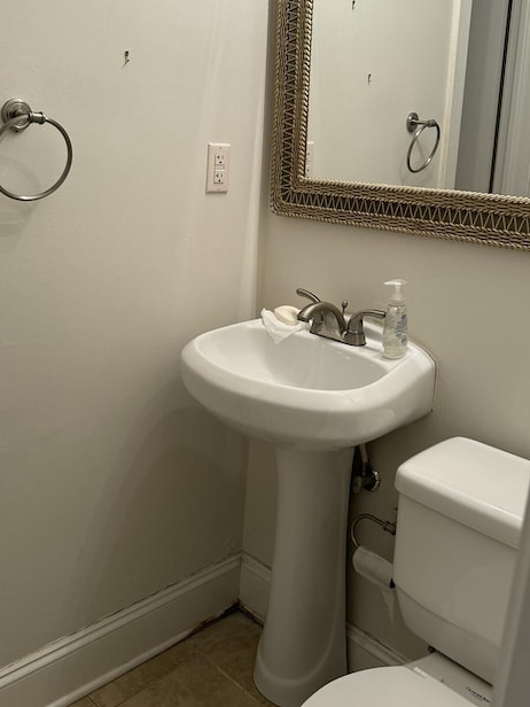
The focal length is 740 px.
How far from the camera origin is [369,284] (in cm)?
163

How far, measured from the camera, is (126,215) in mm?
1526

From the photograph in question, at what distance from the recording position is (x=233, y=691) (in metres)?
1.77

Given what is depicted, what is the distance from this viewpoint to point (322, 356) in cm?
162

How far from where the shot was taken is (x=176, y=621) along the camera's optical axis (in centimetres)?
190

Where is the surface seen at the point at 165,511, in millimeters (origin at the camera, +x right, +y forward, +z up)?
(-242, 1813, -381)

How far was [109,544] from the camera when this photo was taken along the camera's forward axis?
5.59 ft

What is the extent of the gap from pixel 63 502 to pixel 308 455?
1.74 ft

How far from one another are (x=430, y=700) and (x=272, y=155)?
118 cm

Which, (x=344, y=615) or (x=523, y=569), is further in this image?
(x=344, y=615)

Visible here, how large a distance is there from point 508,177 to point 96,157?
787mm

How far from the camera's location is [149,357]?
1.67 meters

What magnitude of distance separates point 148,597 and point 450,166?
1.22 metres

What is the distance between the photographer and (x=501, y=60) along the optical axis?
52.9 inches

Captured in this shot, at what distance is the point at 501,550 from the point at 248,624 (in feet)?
3.33

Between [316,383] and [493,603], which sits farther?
[316,383]

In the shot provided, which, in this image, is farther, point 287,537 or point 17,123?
point 287,537

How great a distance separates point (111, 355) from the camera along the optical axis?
5.22 feet

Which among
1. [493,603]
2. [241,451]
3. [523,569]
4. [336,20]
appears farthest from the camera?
[241,451]

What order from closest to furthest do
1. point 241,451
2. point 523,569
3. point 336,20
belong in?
point 523,569
point 336,20
point 241,451

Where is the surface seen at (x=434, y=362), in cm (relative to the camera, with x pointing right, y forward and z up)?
(34, 153, -2)

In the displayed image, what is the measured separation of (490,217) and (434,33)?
1.29 feet

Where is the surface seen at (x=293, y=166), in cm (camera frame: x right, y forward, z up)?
(7, 171, 43)
